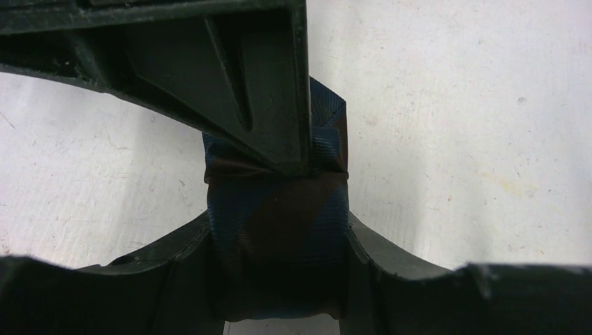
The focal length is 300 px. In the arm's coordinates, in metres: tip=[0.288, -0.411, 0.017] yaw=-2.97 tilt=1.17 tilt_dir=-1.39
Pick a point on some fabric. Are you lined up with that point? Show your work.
Fabric: at (278, 214)
Where the gripper would land if lowered vertically: (283, 205)
Error right in the image ≈ 0.001 m
Error up in the image ≈ -0.011 m
Image right, in the arm's axes = (cos(yaw), sin(yaw)) = (cos(-2.97), sin(-2.97)) = (-0.985, -0.171)
Image up, in the arm's axes = (-sin(yaw), cos(yaw)) = (0.171, -0.985)
Move = error right × image right + error up × image up = 0.001 × (-0.985, -0.171) + (-0.011) × (0.171, -0.985) = (-0.003, 0.011) m
Goal = tip + move = (0.288, -0.411) + (-0.003, 0.011) = (0.285, -0.400) m
Distance to move = √((-0.003)² + 0.011²) = 0.011 m
Lined up (within 0.02 m)? 0.011 < 0.02, so yes
